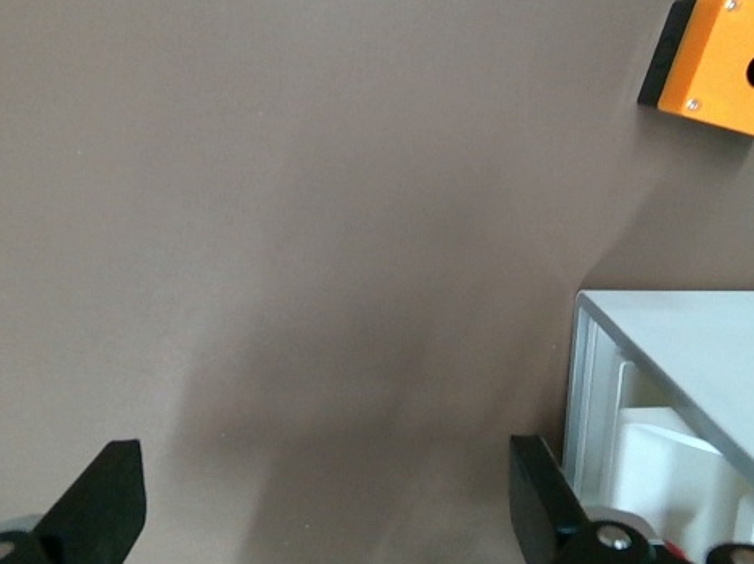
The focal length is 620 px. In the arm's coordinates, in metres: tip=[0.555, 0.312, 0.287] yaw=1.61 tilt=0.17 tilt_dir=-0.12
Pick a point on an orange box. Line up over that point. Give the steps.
Orange box: pixel (743, 63)
Going straight down, the gripper lands at: (358, 191)
Gap right in the picture: about 0.227 m
Gap up in the picture: about 0.088 m
Picture right, in the arm's axes = (cos(yaw), sin(yaw)) = (cos(1.61), sin(1.61)) = (-0.039, 0.999)
Picture up, in the arm's axes = (-sin(yaw), cos(yaw)) = (-0.999, -0.039)
Move = gap right * picture right + gap up * picture up = 0.227 * (-0.039, 0.999) + 0.088 * (-0.999, -0.039) = (-0.097, 0.223) m
New position = tip + move = (0.555, 0.312) + (-0.097, 0.223) = (0.458, 0.535) m
Length of the move = sqrt((-0.097)^2 + 0.223^2) = 0.243 m
Lined up before moving (within 0.02 m)? 0.243 >= 0.02, so no
